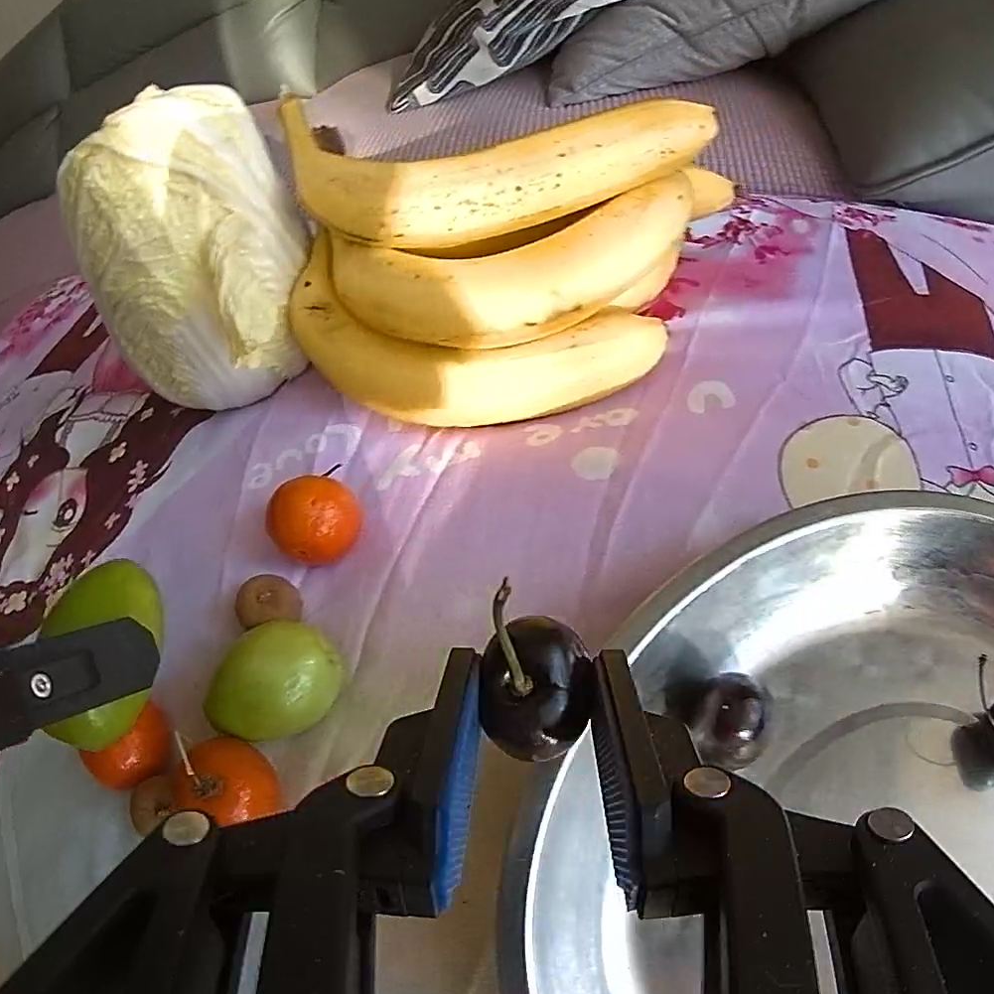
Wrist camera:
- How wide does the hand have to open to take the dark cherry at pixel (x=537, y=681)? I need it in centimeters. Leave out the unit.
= 2.2
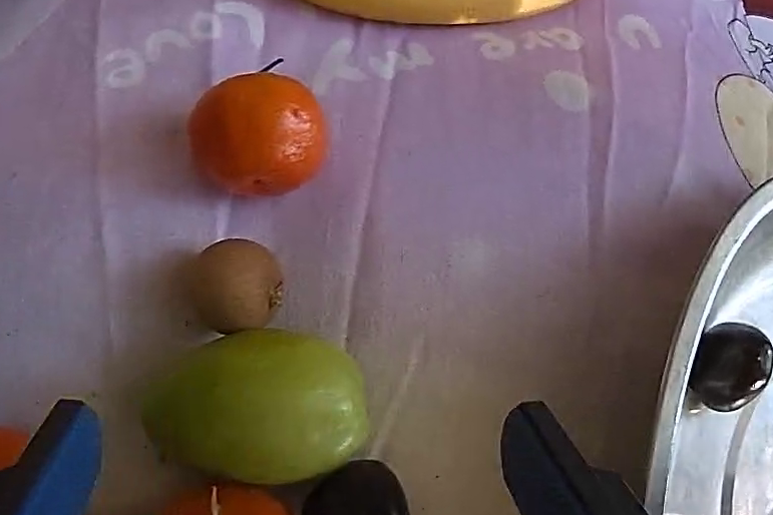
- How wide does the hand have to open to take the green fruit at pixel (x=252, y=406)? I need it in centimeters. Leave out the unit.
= 3.6
